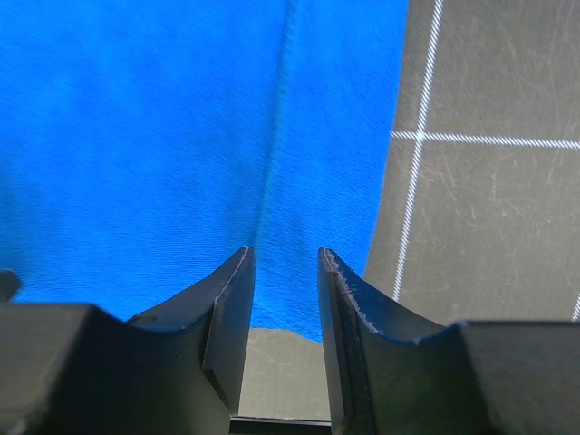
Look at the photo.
[request] What's the along-axis gap between the gripper tips and the blue towel @ (178,133), in centimetres?
[reply] 6.5 cm.
[request] Would the gripper have to move left or right to meet the blue towel @ (178,133)?
[reply] Left.
